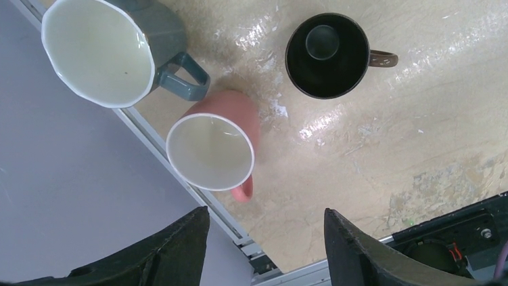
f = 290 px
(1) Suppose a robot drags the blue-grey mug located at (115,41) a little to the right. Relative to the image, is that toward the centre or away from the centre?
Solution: Toward the centre.
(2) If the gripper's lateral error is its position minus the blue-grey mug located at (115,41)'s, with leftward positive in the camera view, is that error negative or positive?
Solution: Negative.
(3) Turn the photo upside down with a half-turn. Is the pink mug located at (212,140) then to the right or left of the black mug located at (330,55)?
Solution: Right.
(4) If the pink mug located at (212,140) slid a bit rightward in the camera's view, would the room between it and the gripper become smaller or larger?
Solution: Smaller.
